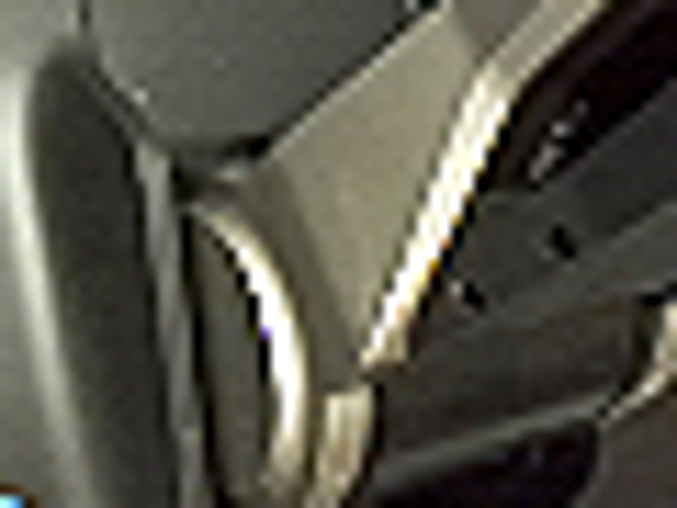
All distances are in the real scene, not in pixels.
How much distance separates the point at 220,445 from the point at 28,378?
70mm

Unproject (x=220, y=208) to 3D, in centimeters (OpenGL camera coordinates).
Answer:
(-3.9, 1.5, -33.1)

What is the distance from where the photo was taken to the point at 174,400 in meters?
0.335

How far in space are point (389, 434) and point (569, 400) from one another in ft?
0.274

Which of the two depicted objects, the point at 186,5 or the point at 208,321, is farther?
the point at 186,5

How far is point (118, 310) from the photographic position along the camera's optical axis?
33.9 cm

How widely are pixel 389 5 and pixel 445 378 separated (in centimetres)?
22.2

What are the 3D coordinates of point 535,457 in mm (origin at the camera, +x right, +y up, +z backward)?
(89, -93, -478)

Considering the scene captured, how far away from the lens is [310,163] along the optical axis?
30.1 cm

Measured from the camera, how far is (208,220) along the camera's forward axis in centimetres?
32.9

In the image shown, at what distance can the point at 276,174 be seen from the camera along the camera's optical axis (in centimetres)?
31.3

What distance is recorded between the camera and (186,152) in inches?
16.61

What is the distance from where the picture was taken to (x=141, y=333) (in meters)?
0.336

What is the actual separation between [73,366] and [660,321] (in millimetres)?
211

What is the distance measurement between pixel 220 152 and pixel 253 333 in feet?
0.448

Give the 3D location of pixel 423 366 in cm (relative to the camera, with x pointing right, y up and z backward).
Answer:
(2.6, -3.6, -32.4)

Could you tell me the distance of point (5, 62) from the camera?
0.348m

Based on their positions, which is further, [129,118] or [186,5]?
[186,5]

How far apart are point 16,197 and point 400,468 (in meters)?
0.161

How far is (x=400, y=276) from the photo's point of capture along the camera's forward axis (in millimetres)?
282

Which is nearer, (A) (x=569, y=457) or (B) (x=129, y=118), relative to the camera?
(B) (x=129, y=118)
